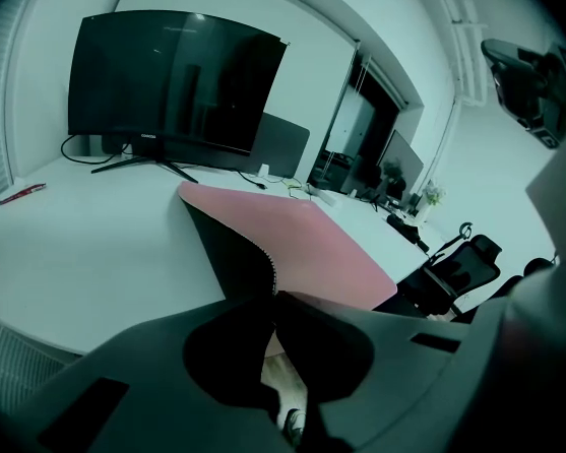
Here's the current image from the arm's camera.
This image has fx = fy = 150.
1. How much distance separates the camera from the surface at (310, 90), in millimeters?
685
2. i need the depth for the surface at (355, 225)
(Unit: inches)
21.8
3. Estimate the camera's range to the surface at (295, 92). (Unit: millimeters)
664
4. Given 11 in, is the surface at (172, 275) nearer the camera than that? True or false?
True.
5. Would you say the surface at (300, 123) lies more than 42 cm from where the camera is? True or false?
True.
